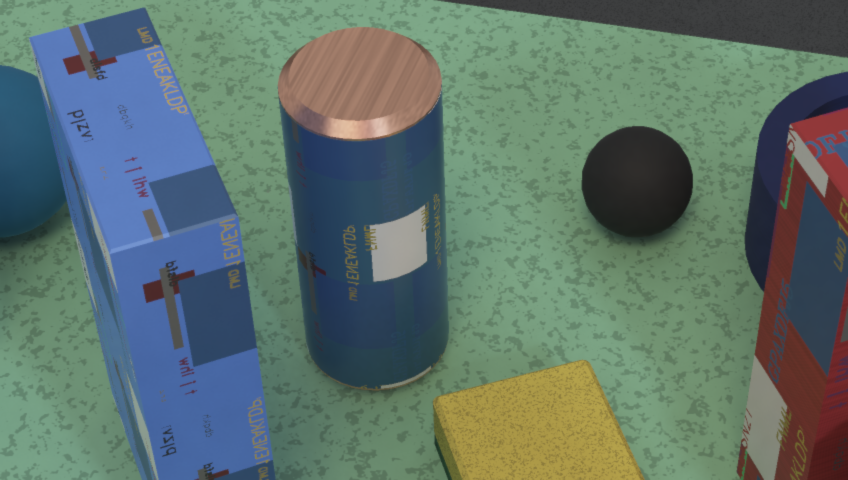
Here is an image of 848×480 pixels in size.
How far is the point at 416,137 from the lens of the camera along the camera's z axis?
2.000ft

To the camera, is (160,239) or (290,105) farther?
(290,105)

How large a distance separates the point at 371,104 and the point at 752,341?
19.0 cm

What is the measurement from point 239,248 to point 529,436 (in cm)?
16.2

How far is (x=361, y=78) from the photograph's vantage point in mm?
613

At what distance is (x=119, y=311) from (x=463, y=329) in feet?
0.677

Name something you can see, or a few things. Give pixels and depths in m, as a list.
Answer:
- can (368, 204): 0.622 m

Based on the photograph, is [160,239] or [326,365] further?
[326,365]

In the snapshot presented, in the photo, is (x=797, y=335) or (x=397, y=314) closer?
(x=797, y=335)

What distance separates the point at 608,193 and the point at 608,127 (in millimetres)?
75

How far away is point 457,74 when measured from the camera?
0.813 meters

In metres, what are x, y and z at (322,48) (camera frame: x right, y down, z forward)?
(-0.033, -0.062, 0.624)

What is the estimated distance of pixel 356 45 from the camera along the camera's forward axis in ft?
2.049

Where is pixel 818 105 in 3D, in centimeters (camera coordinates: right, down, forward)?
(14.9, -5.1, 72.4)

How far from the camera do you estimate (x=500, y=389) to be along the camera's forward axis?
2.172ft

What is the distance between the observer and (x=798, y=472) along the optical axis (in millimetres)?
612

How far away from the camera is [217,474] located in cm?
59.3

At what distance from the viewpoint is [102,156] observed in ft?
1.753
